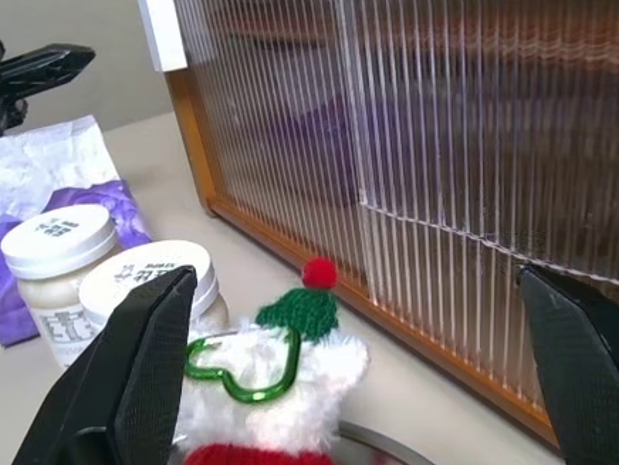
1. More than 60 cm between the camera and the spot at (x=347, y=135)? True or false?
False.
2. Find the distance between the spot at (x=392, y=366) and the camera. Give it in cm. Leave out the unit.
28.8
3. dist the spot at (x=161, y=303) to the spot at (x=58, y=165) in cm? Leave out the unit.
32.4
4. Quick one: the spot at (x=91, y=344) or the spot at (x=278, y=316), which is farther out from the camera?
spot at (x=278, y=316)
